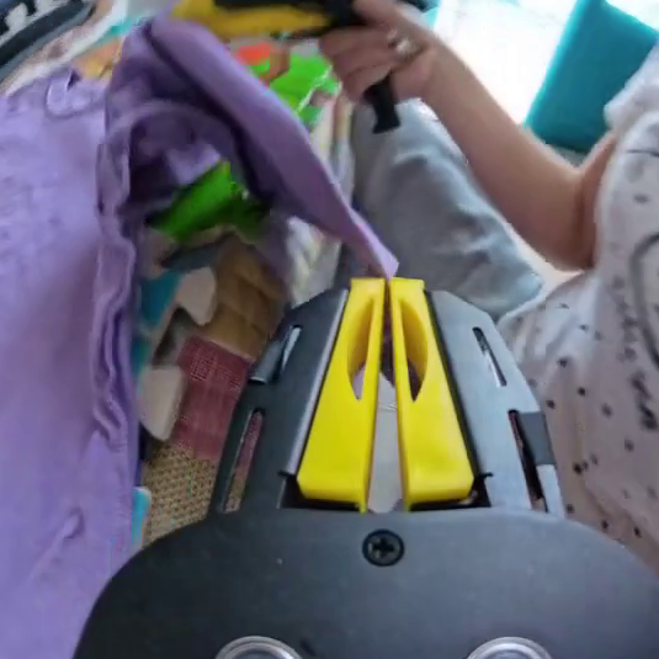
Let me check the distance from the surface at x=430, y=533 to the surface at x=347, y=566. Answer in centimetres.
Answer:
about 1.4 centimetres
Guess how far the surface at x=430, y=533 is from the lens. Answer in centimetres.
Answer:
about 5.1 centimetres
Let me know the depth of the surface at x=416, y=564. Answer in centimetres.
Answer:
about 4.8 centimetres
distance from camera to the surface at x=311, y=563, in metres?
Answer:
about 0.051 metres
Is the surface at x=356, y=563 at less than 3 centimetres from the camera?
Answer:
no
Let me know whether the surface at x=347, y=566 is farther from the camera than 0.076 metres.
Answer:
no
